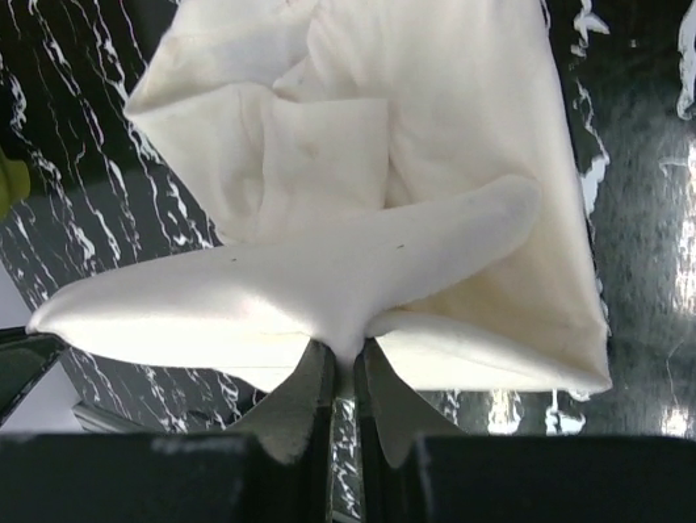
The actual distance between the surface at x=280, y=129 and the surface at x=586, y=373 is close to 21.5 cm.
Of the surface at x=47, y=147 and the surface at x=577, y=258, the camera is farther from the surface at x=47, y=147.
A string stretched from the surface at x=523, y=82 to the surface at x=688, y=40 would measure 6.2 cm.
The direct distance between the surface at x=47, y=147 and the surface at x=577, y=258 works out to 46.3 cm.
